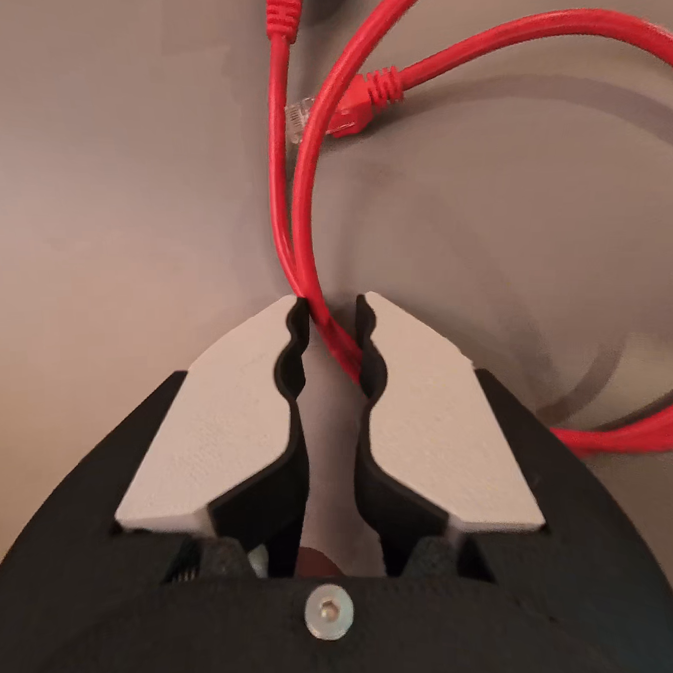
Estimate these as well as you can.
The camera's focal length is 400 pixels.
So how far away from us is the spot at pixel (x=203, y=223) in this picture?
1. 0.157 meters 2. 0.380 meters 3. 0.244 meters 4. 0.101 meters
1. 0.157 meters
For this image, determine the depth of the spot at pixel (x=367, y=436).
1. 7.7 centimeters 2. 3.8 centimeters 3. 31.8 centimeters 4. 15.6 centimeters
1. 7.7 centimeters
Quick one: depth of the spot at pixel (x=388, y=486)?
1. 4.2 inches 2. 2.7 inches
2. 2.7 inches
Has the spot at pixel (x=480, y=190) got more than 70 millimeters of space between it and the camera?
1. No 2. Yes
2. Yes
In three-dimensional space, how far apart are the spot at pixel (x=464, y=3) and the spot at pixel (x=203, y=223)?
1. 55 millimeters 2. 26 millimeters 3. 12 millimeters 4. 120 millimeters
4. 120 millimeters
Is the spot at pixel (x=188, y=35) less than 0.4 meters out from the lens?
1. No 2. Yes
2. Yes
